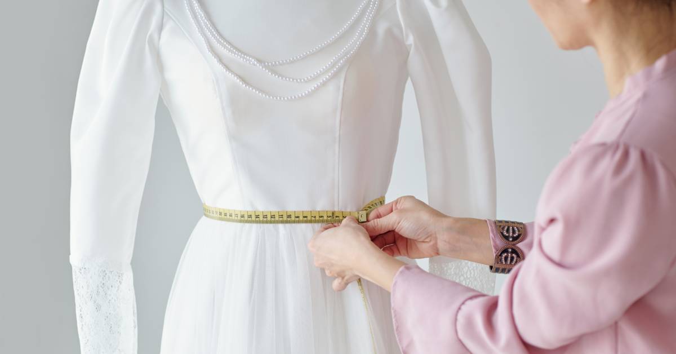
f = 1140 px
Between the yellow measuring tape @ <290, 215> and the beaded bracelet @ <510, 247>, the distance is 0.29 meters.
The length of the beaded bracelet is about 0.07 meters.
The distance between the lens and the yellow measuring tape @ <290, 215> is 1.51 meters.
